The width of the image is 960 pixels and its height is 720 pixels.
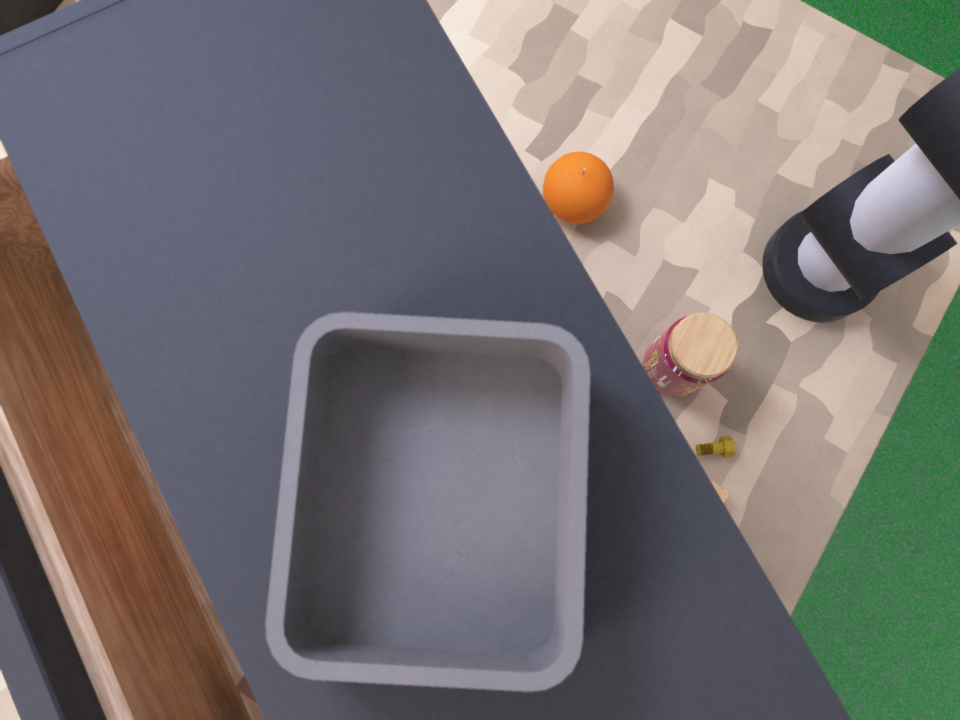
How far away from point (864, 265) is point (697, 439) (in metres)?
0.233

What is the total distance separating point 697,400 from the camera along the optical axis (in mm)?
794

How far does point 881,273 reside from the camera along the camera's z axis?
669 millimetres

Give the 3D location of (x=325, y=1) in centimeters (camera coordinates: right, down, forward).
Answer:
(-5.6, -13.0, 27.3)

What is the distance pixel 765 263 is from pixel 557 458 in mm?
652

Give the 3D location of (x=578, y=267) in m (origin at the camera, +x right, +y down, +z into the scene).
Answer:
(0.033, -0.031, 0.255)

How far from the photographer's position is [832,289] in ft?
2.545

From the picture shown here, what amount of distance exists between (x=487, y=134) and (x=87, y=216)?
0.140 m

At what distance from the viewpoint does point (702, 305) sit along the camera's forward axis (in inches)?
32.05

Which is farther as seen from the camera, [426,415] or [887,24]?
[887,24]

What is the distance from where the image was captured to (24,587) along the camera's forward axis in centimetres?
24.8

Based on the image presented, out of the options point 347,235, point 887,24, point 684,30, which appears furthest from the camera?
point 887,24

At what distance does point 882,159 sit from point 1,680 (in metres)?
0.960

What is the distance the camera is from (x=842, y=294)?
2.567 ft

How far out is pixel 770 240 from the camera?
2.673 feet

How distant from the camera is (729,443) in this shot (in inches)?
30.18

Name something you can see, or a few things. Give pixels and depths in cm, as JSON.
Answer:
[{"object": "bolt", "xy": [718, 447], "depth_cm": 76.9}]

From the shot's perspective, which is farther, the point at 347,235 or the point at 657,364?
the point at 657,364
